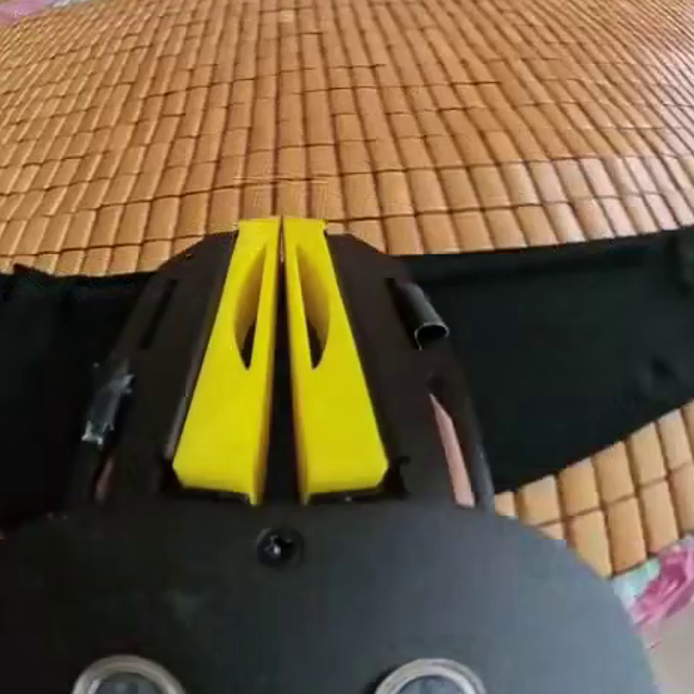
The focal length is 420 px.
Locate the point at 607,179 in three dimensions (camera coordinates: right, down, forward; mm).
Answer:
(226, -123, 301)

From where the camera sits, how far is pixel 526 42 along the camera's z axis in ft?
1.27

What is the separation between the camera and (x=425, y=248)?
10.92 inches

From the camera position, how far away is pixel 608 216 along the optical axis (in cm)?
28.8

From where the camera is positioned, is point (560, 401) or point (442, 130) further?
point (442, 130)

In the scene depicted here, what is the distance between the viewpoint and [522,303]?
261 mm

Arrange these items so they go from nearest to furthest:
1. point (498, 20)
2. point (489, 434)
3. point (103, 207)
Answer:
point (489, 434) → point (103, 207) → point (498, 20)

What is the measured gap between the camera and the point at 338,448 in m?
0.07

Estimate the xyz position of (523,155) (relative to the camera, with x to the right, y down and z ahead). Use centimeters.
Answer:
(15.3, -14.8, 30.9)

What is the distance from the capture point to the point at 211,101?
348mm

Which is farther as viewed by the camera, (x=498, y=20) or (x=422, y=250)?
(x=498, y=20)

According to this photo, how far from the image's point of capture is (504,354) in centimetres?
25.0

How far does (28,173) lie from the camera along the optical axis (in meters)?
0.32

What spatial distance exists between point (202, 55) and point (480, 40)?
338mm

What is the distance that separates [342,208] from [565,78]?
0.31 metres

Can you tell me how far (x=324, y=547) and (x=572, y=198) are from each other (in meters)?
0.33

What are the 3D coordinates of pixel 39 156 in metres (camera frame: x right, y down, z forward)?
(-0.322, -0.180, 0.325)

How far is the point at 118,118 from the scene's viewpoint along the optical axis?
350 millimetres

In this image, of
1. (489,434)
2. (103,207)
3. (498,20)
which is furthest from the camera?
(498,20)

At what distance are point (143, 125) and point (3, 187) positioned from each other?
6.50 inches

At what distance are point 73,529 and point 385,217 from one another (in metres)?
0.27

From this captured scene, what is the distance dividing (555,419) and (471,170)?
0.636ft

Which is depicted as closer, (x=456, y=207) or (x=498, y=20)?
(x=456, y=207)
